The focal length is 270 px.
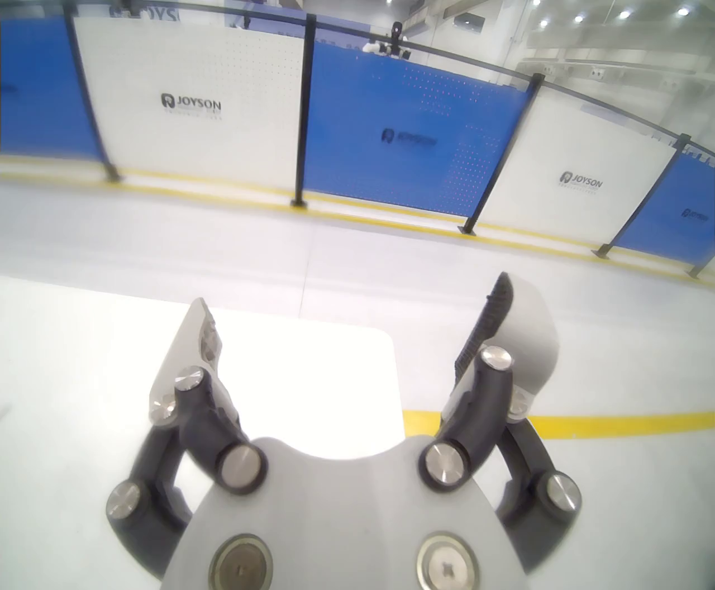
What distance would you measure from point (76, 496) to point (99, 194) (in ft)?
7.590

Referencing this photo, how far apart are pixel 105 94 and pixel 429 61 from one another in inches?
83.54

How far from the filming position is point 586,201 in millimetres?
2164

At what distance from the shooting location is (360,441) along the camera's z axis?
1.153 ft

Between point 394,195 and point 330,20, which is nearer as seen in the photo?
point 330,20

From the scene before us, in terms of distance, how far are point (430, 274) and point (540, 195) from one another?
4.294 feet

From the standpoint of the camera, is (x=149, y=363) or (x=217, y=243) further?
(x=217, y=243)

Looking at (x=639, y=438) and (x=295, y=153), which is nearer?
(x=639, y=438)

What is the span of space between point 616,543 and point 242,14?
2899mm

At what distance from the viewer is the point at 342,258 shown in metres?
1.686

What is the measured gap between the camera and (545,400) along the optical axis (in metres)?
1.154

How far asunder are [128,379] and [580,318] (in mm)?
2132

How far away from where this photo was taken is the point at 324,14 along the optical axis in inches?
66.17

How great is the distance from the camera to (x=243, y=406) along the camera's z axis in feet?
1.179

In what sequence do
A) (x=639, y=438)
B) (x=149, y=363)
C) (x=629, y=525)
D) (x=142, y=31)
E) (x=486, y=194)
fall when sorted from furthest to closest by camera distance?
(x=486, y=194) > (x=142, y=31) > (x=639, y=438) > (x=629, y=525) > (x=149, y=363)

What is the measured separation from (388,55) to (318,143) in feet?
2.250

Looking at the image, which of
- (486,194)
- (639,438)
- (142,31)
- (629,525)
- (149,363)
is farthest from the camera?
(486,194)

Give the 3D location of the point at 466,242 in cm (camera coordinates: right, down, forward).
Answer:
(87.8, -34.3, 208.8)

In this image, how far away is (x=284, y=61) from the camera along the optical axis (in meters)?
1.555

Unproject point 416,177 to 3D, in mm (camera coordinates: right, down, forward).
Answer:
(476, -829, 2044)

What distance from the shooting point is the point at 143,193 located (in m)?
1.852

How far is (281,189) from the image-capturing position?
6.863 ft

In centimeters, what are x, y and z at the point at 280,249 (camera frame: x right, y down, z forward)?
(-45.3, -22.5, 165.2)
